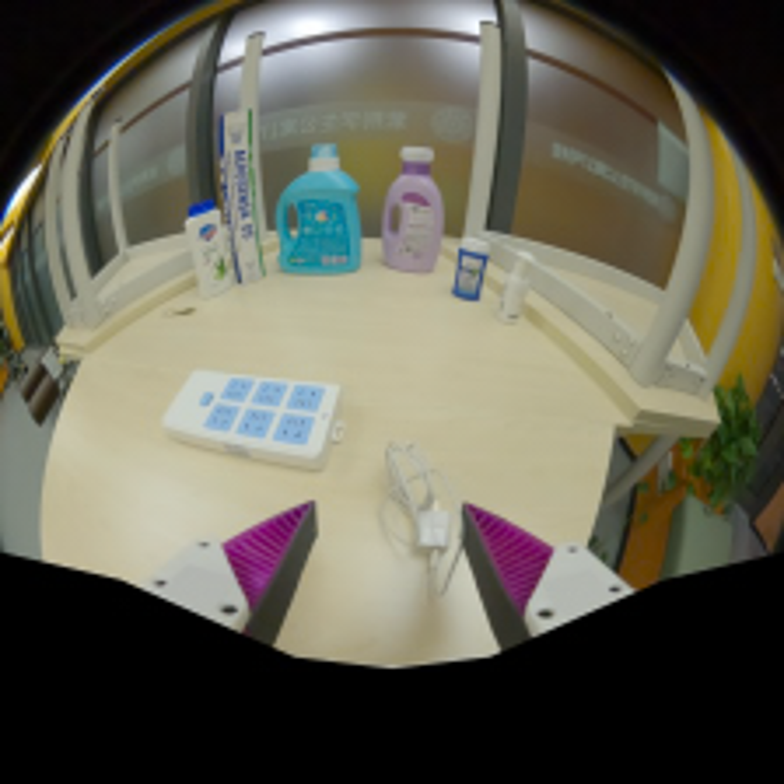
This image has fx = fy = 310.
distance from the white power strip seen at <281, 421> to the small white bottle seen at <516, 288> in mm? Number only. 399
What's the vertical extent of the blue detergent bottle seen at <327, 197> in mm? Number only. 255
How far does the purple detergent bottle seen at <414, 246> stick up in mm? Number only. 258
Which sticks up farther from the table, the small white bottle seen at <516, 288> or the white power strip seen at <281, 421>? small white bottle
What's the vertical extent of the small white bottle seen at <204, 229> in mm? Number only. 187
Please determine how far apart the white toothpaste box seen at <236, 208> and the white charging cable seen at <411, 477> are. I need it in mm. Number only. 561
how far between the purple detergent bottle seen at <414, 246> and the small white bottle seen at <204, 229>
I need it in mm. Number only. 424
